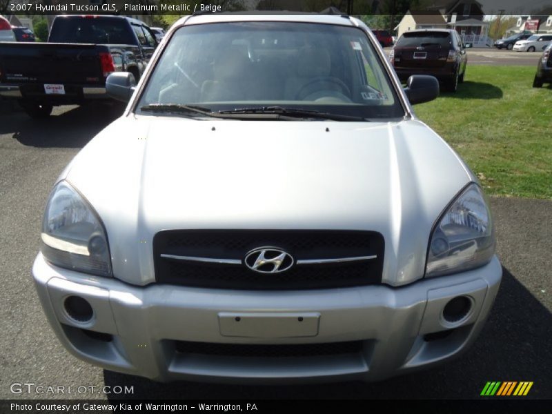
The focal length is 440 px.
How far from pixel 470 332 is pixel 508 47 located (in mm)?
50923

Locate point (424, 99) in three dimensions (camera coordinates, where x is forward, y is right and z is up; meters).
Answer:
(3.20, 1.07, 0.78)

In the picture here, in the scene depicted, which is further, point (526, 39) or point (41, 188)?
point (526, 39)

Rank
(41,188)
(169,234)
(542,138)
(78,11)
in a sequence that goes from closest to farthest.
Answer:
1. (169,234)
2. (41,188)
3. (542,138)
4. (78,11)

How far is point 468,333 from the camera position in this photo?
1837 mm

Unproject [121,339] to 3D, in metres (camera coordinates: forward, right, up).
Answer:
(1.69, -0.59, -0.51)

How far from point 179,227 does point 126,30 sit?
8721mm

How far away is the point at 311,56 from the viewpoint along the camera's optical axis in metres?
2.98

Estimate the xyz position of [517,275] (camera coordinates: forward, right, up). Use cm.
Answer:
(319, 174, -49)

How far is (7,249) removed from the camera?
11.3 feet

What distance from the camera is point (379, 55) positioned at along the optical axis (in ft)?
9.85

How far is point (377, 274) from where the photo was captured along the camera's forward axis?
168 centimetres

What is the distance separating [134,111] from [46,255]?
1.11m

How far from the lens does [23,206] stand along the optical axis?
4309 mm

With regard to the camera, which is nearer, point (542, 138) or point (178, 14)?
point (542, 138)

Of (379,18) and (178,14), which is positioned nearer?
(178,14)

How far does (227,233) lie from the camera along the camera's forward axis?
165 centimetres

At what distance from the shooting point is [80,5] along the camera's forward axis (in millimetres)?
25344

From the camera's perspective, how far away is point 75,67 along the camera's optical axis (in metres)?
7.16

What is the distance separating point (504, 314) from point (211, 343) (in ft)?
6.40

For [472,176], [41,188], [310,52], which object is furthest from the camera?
[41,188]

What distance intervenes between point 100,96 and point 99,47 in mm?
775

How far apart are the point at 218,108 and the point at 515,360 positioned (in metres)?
2.14
